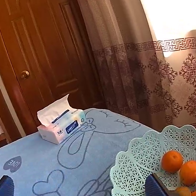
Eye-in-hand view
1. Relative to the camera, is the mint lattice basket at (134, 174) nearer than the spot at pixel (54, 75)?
yes
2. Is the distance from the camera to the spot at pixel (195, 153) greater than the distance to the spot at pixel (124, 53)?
no
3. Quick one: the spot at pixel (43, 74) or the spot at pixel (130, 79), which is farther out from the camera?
the spot at pixel (43, 74)
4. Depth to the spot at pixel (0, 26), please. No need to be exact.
1.13 m
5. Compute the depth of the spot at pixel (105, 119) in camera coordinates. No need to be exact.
0.51 m
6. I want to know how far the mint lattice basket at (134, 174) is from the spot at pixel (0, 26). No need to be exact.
1.46 m
